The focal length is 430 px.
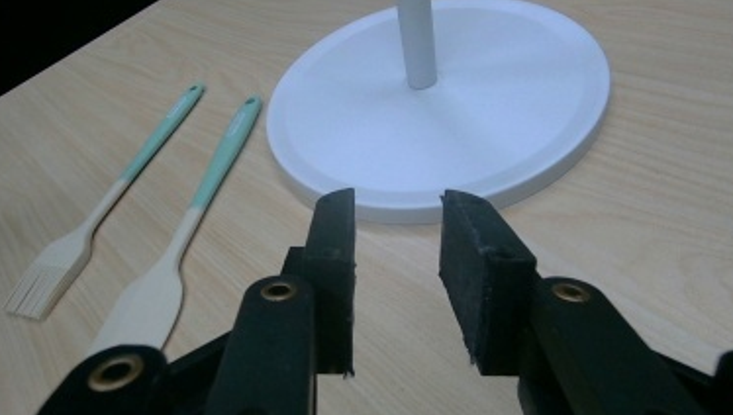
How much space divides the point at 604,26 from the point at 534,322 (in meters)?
0.283

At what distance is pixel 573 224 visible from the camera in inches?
7.65

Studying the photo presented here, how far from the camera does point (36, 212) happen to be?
0.959ft

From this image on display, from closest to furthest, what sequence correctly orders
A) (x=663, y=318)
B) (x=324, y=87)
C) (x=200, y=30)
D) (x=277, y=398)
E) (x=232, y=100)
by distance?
1. (x=277, y=398)
2. (x=663, y=318)
3. (x=324, y=87)
4. (x=232, y=100)
5. (x=200, y=30)

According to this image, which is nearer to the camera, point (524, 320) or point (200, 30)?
point (524, 320)

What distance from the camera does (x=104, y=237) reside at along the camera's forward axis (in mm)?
260

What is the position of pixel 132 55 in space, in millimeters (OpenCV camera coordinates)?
(-237, -154, 421)

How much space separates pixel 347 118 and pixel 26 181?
10.14 inches

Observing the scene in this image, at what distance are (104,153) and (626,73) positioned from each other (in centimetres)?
36.0

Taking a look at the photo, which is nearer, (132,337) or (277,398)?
(277,398)

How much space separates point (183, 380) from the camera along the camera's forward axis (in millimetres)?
65

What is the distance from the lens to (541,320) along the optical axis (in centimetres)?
6.7

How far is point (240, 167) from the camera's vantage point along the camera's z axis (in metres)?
0.272

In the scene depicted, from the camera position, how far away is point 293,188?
0.249 meters

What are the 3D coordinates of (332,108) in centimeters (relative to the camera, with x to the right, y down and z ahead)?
(-2.2, -6.3, 27.1)

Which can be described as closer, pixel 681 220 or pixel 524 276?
pixel 524 276

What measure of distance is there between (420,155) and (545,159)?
0.062 m

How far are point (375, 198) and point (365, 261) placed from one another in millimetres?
32

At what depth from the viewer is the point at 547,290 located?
0.230 feet

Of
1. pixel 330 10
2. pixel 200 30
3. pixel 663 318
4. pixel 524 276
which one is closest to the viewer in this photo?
pixel 524 276

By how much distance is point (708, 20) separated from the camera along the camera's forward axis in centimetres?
26.1

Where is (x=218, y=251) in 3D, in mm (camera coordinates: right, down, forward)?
(-81, 24, 232)

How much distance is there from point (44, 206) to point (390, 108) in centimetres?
25.1
